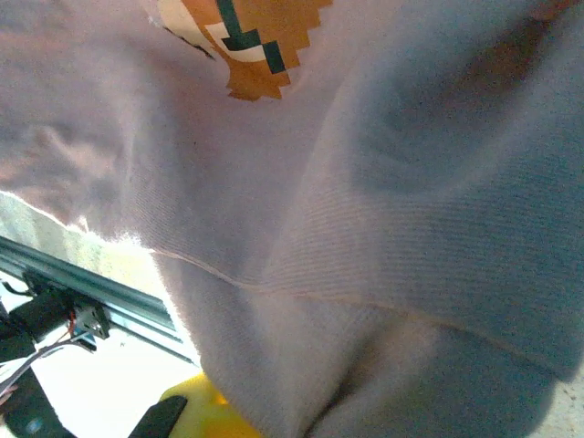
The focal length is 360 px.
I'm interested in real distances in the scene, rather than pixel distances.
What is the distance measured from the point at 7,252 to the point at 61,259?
18.1 cm

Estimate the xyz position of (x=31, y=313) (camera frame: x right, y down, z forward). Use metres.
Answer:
(-0.368, 0.128, 0.497)

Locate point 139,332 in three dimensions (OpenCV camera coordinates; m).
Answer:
(-0.206, 0.147, 0.475)

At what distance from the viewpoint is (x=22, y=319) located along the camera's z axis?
1.599ft

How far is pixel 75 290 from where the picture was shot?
52.6cm

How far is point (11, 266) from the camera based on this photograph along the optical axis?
2.037 feet

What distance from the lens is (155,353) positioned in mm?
478

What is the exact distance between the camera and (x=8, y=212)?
52.6cm

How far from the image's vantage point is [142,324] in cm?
45.9

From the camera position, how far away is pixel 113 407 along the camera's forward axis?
0.668 m

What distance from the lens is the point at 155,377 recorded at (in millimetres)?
511

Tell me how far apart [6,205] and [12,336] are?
190 millimetres

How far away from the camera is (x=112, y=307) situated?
0.483 metres

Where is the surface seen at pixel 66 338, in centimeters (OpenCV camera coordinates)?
(-34.9, 17.7, 54.3)

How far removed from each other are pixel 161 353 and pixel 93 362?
0.241 metres
